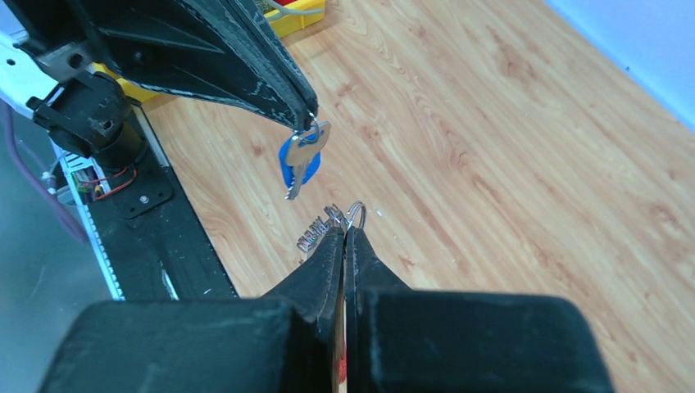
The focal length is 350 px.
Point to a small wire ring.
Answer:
(356, 214)

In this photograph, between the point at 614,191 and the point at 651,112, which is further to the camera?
the point at 651,112

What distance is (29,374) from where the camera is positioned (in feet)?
1.31

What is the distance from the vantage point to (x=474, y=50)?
23.38 inches

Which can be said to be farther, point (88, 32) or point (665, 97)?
point (665, 97)

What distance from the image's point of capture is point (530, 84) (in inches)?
22.48

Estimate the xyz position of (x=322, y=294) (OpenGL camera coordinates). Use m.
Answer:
(-0.005, -0.023, -0.079)

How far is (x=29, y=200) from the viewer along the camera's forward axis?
1.559 feet

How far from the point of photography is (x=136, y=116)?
529 millimetres

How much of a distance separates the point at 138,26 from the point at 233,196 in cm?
37.1

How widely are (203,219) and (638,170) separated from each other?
63.4 centimetres

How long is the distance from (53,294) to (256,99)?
0.47 m

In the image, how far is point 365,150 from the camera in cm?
51.8

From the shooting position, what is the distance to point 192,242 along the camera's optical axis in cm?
45.9

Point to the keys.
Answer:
(305, 155)

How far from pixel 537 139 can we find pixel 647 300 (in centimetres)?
25.6

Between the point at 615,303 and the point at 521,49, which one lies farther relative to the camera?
the point at 521,49

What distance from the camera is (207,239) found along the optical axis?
464 mm

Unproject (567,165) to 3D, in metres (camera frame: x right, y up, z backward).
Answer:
(0.332, 0.043, -0.518)

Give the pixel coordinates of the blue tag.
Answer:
(285, 166)
